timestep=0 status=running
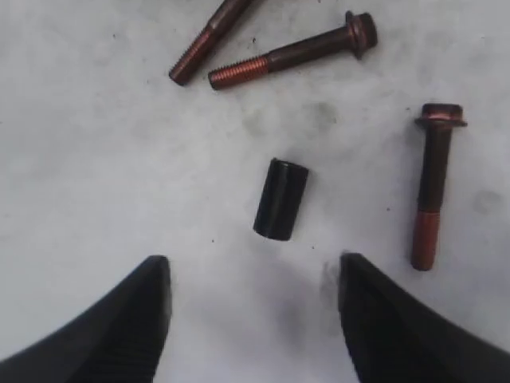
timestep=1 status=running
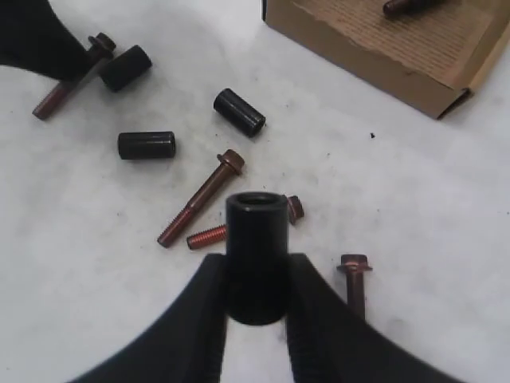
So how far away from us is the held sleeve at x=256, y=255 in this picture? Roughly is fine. 103 mm
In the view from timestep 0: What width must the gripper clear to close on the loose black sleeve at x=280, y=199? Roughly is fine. 18 mm
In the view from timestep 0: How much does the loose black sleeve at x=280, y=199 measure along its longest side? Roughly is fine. 35 mm
